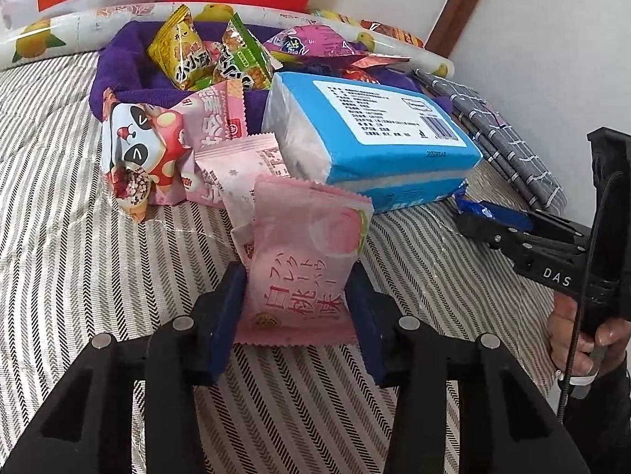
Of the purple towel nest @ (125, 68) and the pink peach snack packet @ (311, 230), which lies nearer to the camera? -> the pink peach snack packet
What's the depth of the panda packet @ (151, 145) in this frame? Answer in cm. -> 11.5 centimeters
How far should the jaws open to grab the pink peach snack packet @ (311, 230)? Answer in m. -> 0.039 meters
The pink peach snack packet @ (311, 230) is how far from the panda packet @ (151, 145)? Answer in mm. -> 81 millimeters
